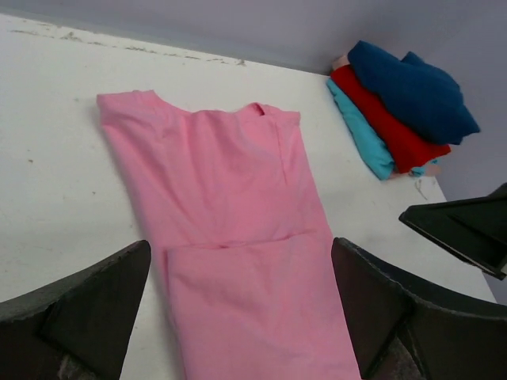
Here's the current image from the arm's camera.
Question: Is the pink cloth at (224, 195) within a radius of 4 in around the gripper fingertips? Return a boolean.
Answer: False

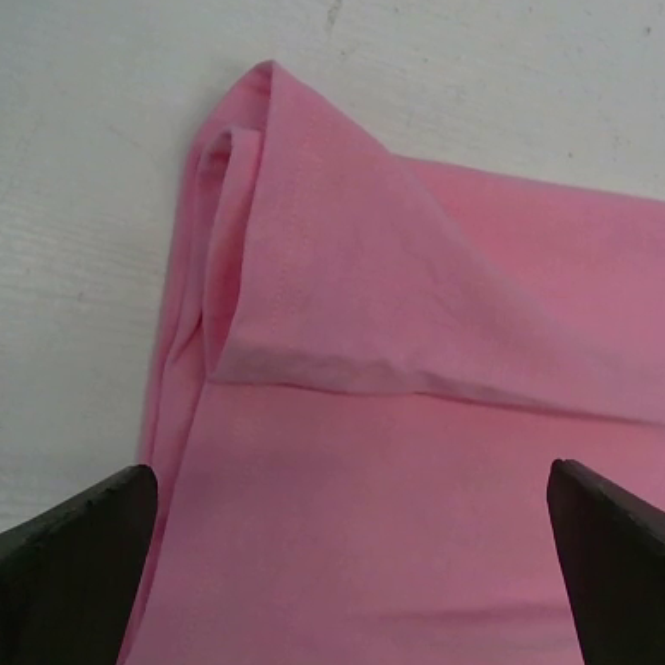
Question: Is the pink cloth at (396, 331) within a radius of 5.2 in around the gripper fingertips? Return a boolean.
Answer: True

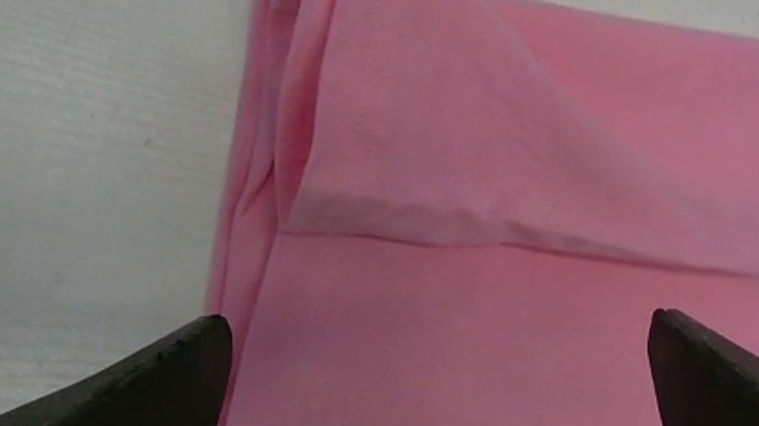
Question: Is the pink cloth at (478, 180) within a radius of 4.4 in around the gripper fingertips? Return a boolean.
Answer: True

